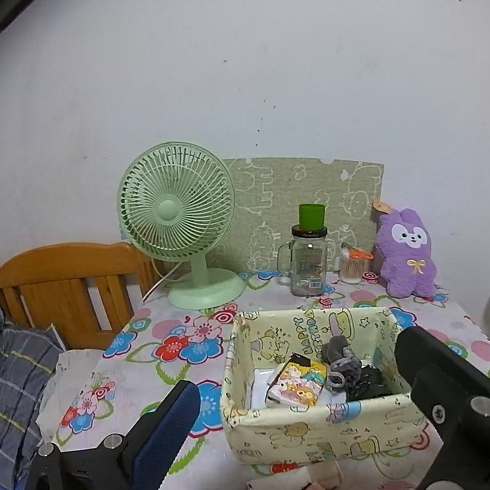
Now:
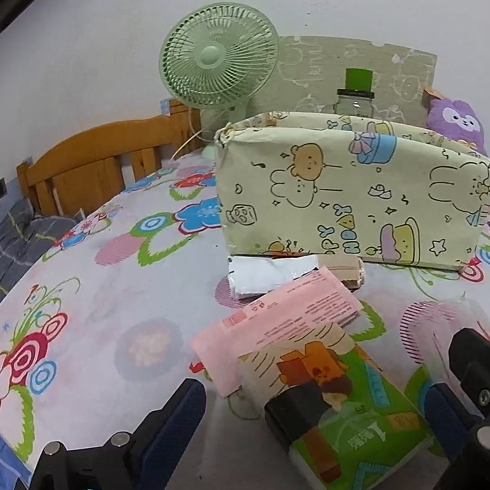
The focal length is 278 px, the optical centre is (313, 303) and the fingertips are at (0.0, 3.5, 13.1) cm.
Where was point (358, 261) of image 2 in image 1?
[336, 468]
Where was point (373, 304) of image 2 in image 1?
out of view
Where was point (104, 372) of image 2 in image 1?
out of view
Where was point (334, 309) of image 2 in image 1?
out of view
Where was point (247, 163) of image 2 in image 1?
[252, 433]
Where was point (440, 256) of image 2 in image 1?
[394, 445]
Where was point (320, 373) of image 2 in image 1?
out of view
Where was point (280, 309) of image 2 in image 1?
out of view
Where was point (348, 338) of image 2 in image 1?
out of view
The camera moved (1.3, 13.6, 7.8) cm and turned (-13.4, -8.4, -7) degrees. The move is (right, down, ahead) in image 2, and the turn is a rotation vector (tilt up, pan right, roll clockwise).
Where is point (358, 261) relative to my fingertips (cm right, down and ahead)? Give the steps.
Match in image 1: (336, 468)
Lens distortion: too large to triangulate
Estimated depth: about 18.7 cm
Right of the camera = (x - centre x) * depth / focal length = (358 - 313) * 18.7 / 278 = 3.0 cm
Down from the camera = (y - centre y) * depth / focal length = (261 - 303) * 18.7 / 278 = -2.8 cm
Offset = (right, down, depth) - fingertips = (3.0, -2.8, 18.7) - (0.0, 3.5, 13.1) = (3.0, -6.3, 5.6) cm
Is that point where the fingertips would close? no
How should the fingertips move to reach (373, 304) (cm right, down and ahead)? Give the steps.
Match in image 1: out of view, so can't triangulate
Estimated depth: about 17.5 cm
Right of the camera = (x - centre x) * depth / focal length = (373 - 313) * 17.5 / 278 = 3.8 cm
Down from the camera = (y - centre y) * depth / focal length = (304 - 303) * 17.5 / 278 = 0.1 cm
Offset = (right, down, depth) - fingertips = (3.8, 0.1, 17.5) - (0.0, 3.5, 13.1) = (3.8, -3.4, 4.4) cm
Is that point where the fingertips would close? no
